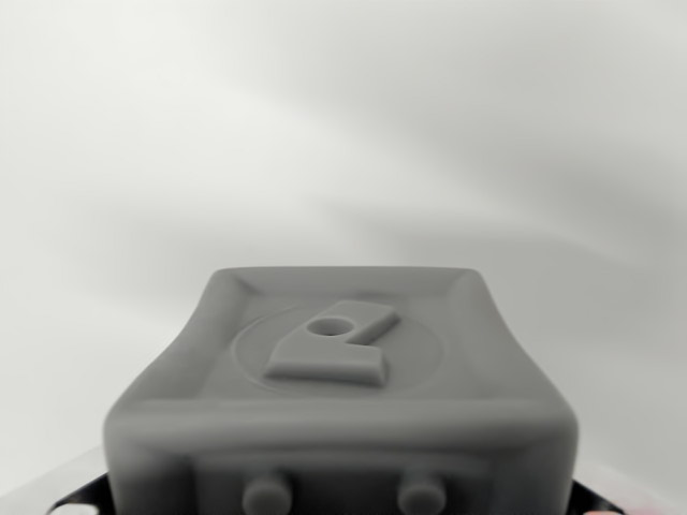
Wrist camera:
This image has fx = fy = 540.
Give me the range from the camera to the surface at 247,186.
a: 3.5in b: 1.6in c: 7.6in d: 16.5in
c

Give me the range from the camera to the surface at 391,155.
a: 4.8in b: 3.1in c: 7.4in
c

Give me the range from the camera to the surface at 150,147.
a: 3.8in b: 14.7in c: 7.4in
c

